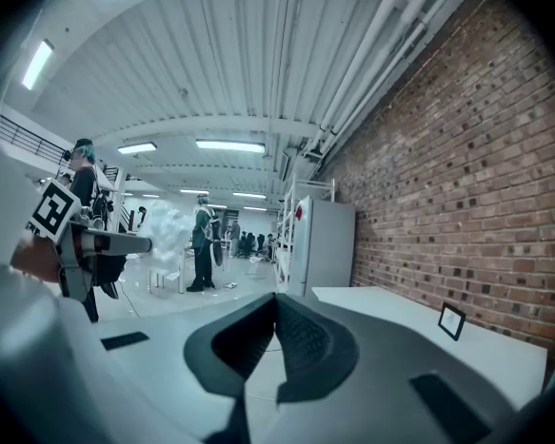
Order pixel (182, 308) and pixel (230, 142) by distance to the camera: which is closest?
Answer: Pixel (182, 308)
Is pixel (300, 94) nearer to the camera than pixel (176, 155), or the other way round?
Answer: Pixel (300, 94)
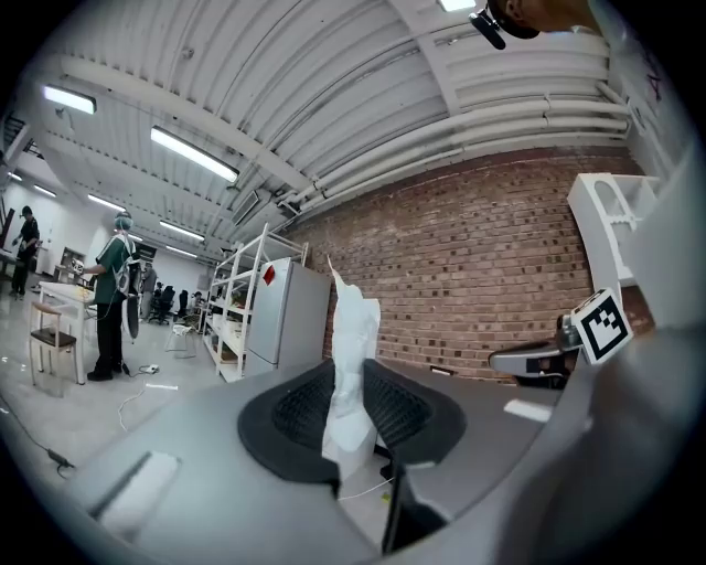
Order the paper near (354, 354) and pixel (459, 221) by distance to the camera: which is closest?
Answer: The paper near (354, 354)
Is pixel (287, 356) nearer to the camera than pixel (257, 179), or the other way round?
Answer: Pixel (287, 356)
